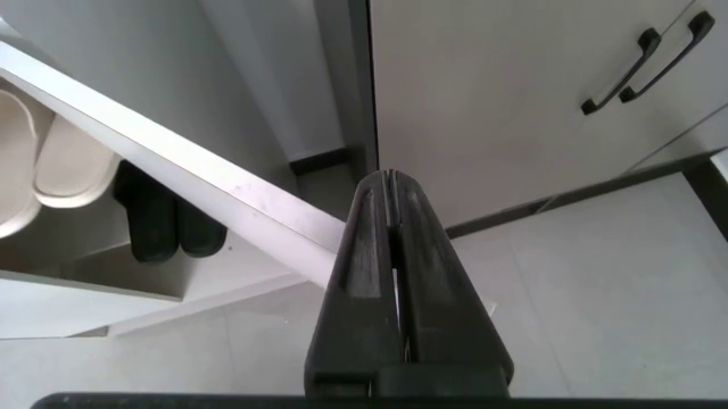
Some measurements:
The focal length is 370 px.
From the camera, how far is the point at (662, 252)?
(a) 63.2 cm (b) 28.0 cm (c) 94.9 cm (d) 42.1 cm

(c)

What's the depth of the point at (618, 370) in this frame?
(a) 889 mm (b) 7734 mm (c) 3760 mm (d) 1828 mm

(a)

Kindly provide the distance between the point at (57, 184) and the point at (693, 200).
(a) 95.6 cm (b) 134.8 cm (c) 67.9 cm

(b)

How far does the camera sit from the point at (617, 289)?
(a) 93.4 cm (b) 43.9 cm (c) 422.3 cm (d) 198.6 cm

(a)

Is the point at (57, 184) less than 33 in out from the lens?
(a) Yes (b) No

(a)

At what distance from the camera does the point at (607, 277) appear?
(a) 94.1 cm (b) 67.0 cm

(a)

